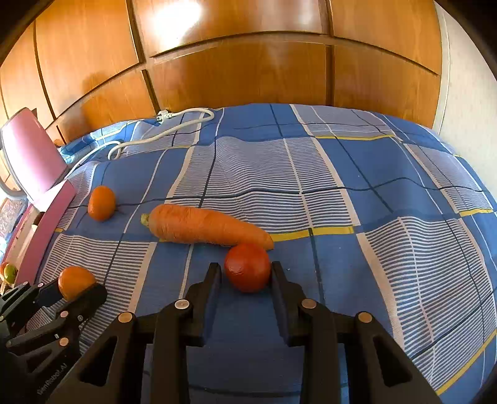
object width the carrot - 2.3 centimetres
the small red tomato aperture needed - 2.7 centimetres
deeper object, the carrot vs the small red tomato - The carrot
